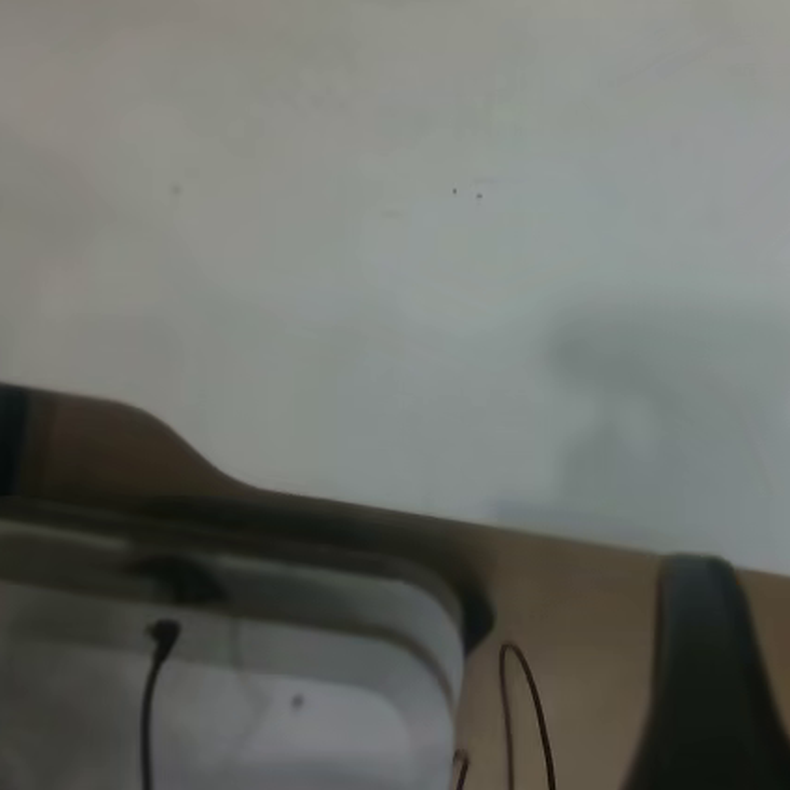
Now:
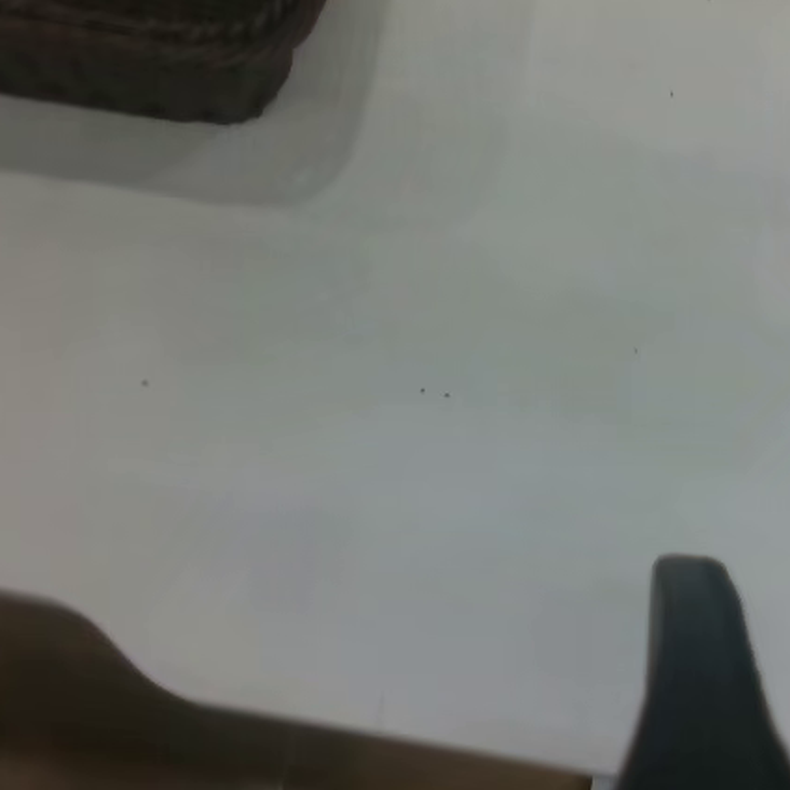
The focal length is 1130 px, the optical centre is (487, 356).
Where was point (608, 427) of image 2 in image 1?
[645, 229]
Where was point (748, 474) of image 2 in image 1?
[783, 274]
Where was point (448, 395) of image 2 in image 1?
[483, 199]
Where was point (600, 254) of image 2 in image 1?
[645, 29]
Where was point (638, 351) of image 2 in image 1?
[680, 143]
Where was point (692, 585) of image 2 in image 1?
on the gripper
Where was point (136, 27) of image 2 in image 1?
out of view
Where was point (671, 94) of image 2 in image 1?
out of view
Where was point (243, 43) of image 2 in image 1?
out of view
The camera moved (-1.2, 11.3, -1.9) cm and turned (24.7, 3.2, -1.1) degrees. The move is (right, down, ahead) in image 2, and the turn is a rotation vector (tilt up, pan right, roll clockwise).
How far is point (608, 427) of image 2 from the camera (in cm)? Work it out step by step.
In image 1: (645, 229)
Lens distortion: small
With the camera's turn undone = (645, 229) rotated by (-24.7, -3.2, 1.1) degrees = (584, 731)
Shift in y = 731 − 427 = 304 px
Pixels from centre = 731 − 356 = 375 px
Depth = (focal length × move down − pixels from centre × move ahead) ÷ shift = (1130 × 11.3 − 375 × (-1.9)) ÷ 304 = (12769 − (-712.5)) ÷ 304 = 13481.5 ÷ 304 = 44.3 cm
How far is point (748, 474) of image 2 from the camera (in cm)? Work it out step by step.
In image 1: (783, 274)
Lens distortion: small
With the camera's turn undone = (783, 274) rotated by (-24.7, -3.2, 1.1) degrees = (729, 783)
Shift in y = 783 − 474 = 309 px
Pixels from centre = 783 − 356 = 427 px
Depth = (focal length × move down − pixels from centre × move ahead) ÷ shift = (1130 × 11.3 − 427 × (-1.9)) ÷ 309 = (12769 − (-811.3)) ÷ 309 = 13580.3 ÷ 309 = 43.9 cm
